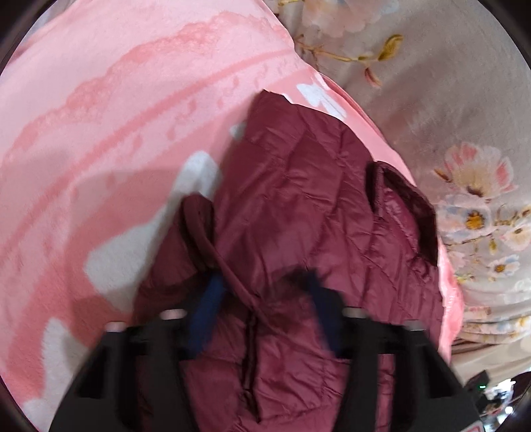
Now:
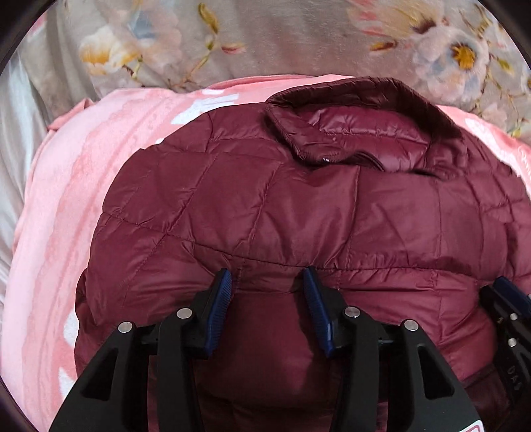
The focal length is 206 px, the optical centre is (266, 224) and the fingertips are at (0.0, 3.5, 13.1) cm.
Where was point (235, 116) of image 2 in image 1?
[356, 149]
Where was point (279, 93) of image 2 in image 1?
[389, 166]
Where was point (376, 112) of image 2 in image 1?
[409, 214]
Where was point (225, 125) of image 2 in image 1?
[349, 151]
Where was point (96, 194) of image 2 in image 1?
[202, 87]
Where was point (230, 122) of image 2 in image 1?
[352, 151]
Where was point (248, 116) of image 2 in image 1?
[362, 159]
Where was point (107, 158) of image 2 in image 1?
[233, 59]
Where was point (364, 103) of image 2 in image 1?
[408, 204]
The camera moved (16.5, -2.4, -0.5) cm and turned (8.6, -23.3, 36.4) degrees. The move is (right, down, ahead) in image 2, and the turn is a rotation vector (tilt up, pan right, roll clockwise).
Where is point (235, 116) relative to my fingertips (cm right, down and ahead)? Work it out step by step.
In image 1: (356, 149)
Lens distortion: noticeable, but triangulation still works here
With the camera's turn undone = (356, 149) rotated by (-8.6, 23.3, -36.4) degrees = (393, 95)
Shift in x = 393 − 235 = 158 px
Pixels from centre = 393 − 266 = 127 px
Depth = (focal length × move right − pixels from centre × move ahead) / shift = (206 × 16.5 − 127 × (-0.5)) / 158 = (3399 − (-63.5)) / 158 = 3462.5 / 158 = 21.9 cm
Right of the camera ≈ -3.7 cm
Down from the camera ≈ -12.8 cm
Offset = (right, down, depth) − fingertips = (-3.7, -12.8, 21.9) − (0.0, 3.5, 13.1) = (-3.7, -16.3, 8.8) cm
If I closed now, would that point be between the fingertips? no
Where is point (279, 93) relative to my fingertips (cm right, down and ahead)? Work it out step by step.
In image 1: (389, 166)
Lens distortion: too large to triangulate
Estimated depth ≈ 18.7 cm
Right of the camera ≈ 1.4 cm
Down from the camera ≈ -13.9 cm
Offset = (right, down, depth) − fingertips = (1.4, -13.9, 18.7) − (0.0, 3.5, 13.1) = (1.4, -17.4, 5.6) cm
If I closed now, would that point be between the fingertips? no
